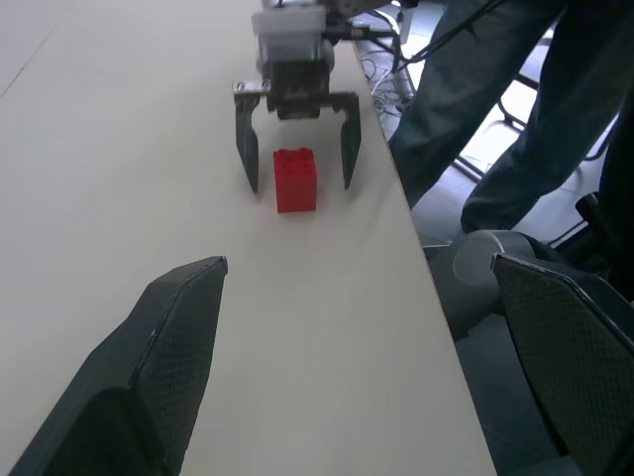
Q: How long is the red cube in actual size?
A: The actual length of the red cube is close to 0.047 meters.
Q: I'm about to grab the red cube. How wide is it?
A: The span of the red cube from edge to edge is 0.030 meters.
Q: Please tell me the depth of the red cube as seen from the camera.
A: The estimated depth of the red cube from the camera is 0.290 meters.
